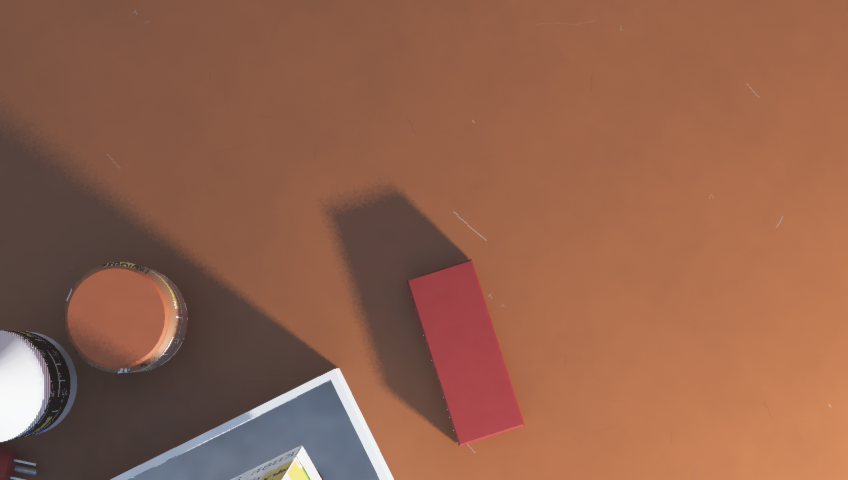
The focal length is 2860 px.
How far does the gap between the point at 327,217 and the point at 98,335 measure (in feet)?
0.728

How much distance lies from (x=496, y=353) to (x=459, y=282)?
0.058m

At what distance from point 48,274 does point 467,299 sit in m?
0.308

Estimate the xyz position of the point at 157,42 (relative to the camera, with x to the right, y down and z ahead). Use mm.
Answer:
(-195, -145, 2097)

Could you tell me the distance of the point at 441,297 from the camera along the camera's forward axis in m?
2.059

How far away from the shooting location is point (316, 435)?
81.99 inches

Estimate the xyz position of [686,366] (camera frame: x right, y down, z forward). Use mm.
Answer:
(192, 92, 2088)

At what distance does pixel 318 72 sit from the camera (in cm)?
209.6

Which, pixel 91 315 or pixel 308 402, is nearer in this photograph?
pixel 91 315

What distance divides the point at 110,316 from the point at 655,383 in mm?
409

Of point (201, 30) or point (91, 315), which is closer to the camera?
point (91, 315)

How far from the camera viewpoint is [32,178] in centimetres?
209.3

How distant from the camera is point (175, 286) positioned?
2073mm

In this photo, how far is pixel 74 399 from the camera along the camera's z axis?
2.086 m

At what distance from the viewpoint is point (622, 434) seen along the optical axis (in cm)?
208.6

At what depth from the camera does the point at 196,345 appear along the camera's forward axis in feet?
6.851

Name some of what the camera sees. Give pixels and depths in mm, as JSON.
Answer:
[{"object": "jar", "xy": [125, 318], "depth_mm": 1952}]
